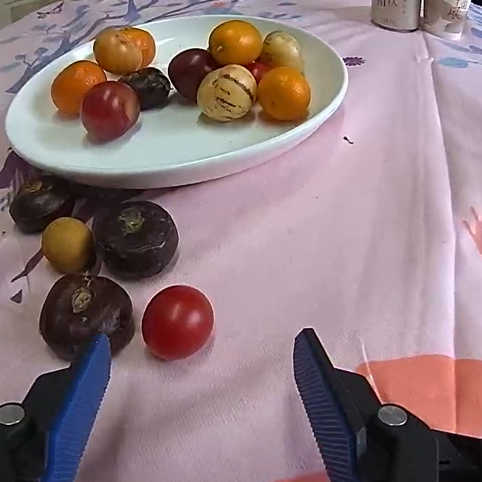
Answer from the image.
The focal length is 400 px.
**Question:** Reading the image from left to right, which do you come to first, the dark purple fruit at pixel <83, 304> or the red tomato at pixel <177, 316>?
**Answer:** the dark purple fruit

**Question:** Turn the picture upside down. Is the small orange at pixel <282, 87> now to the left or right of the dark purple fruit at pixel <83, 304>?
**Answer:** left

